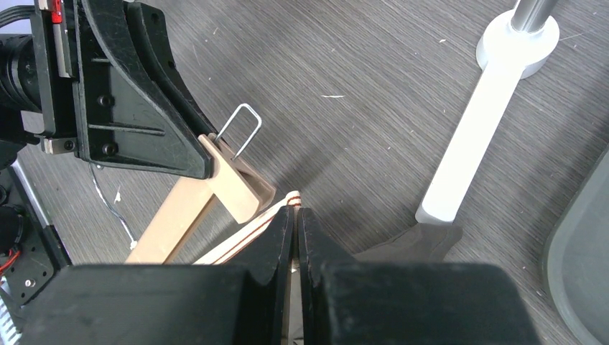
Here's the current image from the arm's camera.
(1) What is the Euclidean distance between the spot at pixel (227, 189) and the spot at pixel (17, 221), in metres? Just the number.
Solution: 0.400
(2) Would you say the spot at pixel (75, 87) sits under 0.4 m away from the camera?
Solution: Yes
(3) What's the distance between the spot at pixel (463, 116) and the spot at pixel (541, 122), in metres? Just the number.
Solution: 0.070
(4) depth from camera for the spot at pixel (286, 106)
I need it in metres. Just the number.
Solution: 0.350
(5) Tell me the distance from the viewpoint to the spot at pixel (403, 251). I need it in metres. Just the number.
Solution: 0.285
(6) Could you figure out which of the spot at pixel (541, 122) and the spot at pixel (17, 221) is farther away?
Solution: spot at pixel (17, 221)
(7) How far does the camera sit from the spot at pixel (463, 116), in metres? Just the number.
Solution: 0.277
